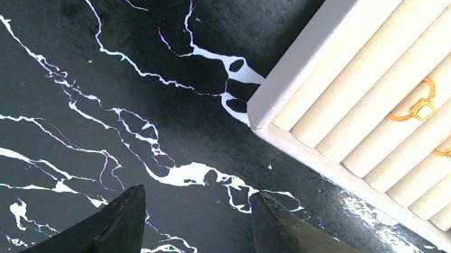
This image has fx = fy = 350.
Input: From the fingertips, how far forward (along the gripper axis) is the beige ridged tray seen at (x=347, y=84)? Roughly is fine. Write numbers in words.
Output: three centimetres
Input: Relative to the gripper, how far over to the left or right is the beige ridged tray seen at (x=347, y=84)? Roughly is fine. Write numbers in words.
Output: right by six centimetres
